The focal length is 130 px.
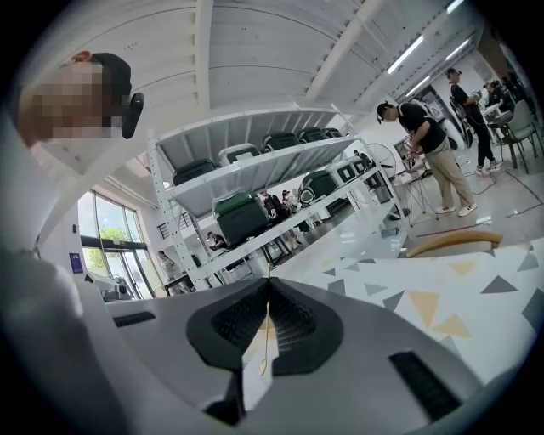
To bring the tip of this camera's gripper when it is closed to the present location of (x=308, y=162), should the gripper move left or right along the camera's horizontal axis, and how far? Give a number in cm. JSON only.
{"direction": "right", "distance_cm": 40.9}

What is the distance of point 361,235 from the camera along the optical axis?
90.8 cm

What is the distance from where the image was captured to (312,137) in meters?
1.047

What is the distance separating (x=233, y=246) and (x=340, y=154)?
1819 millimetres

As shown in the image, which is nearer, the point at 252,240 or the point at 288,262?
the point at 252,240

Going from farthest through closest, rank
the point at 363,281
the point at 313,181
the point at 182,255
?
the point at 313,181 → the point at 182,255 → the point at 363,281

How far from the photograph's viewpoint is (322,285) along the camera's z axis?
0.422 meters

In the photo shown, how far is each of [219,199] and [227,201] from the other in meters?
0.047

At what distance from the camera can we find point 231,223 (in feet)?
2.235

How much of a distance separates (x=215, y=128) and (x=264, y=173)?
1.734ft

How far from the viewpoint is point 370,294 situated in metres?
0.256

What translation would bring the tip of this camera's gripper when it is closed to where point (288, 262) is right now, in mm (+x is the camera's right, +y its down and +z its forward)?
(166, 414, 1087)

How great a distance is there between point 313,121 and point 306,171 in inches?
24.77

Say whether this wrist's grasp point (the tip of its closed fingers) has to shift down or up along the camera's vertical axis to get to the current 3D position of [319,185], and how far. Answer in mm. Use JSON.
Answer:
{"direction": "up", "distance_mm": 298}

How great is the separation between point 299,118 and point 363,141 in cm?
83.1

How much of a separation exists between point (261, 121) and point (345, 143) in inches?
37.04

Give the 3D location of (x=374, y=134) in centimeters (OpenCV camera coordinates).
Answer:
(372.5, -293.2, 346.9)

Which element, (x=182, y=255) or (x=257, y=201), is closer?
(x=182, y=255)

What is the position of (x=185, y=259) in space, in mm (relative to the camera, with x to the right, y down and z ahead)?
(-398, 206, 507)

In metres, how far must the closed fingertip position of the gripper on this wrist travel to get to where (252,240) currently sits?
0.523

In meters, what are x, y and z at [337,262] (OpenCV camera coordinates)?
(0.285, 0.212, 0.509)

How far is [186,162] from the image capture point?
95.6 centimetres

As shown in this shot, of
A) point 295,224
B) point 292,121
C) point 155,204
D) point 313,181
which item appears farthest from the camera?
point 155,204

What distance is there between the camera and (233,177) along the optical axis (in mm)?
816

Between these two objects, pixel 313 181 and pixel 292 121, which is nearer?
pixel 313 181

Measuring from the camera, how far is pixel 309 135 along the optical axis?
1.042 m

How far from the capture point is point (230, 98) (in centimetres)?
146.1
